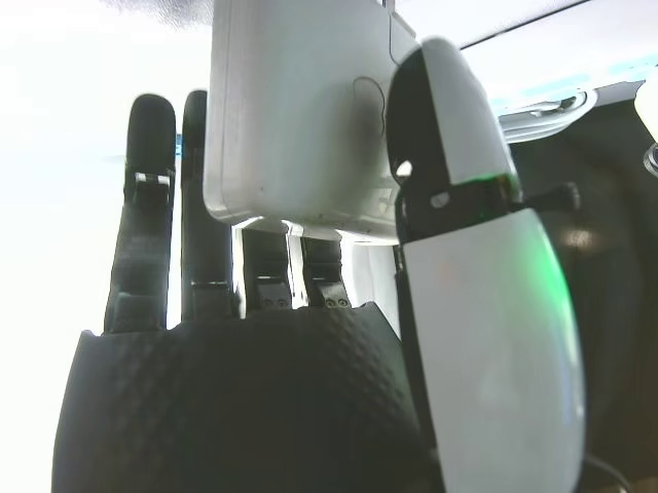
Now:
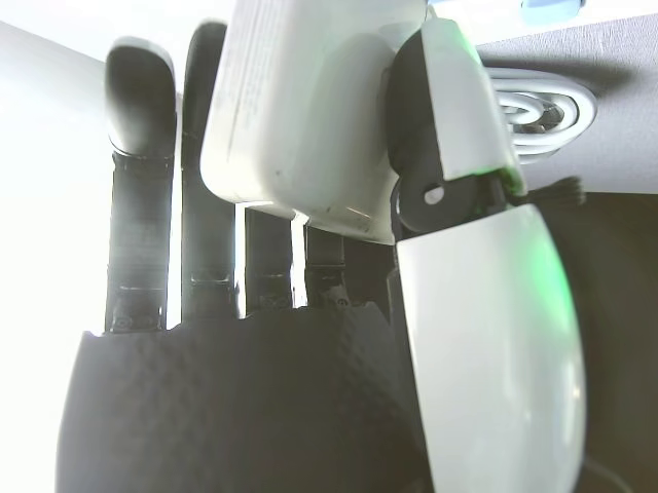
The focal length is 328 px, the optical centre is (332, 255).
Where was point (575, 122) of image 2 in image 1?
[585, 102]
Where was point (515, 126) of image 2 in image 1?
[541, 112]
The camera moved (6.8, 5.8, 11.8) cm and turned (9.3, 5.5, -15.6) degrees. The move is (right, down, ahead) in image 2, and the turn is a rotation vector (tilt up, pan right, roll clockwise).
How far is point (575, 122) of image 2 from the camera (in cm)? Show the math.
Match in image 1: (585, 102)
Lens distortion: too large to triangulate
Depth by eye ≈ 20.5 cm
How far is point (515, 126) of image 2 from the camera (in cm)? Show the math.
Match in image 1: (541, 112)
Lens distortion: too large to triangulate
Depth by eye ≈ 22.0 cm
